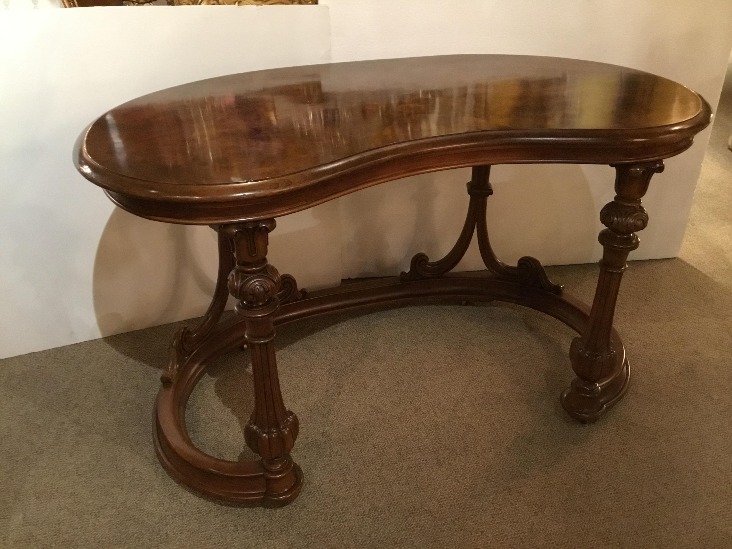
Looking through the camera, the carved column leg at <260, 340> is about one hundred forty-nine centimetres away.
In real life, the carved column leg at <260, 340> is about fifty-two centimetres long.
